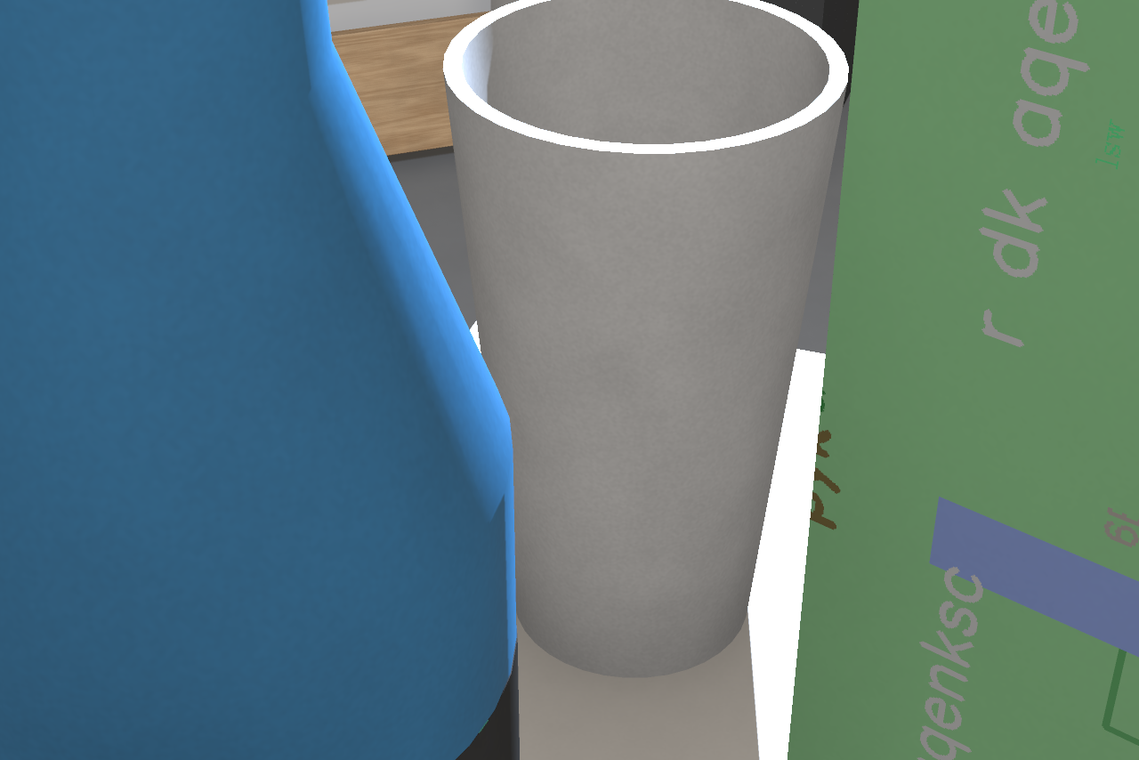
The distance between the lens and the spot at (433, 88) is 180.0 cm.
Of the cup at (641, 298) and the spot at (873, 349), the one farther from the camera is the cup at (641, 298).
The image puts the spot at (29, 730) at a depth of 15.1 cm.
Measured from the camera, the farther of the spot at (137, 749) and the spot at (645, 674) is the spot at (645, 674).
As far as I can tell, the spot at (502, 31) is 31.5 cm from the camera.
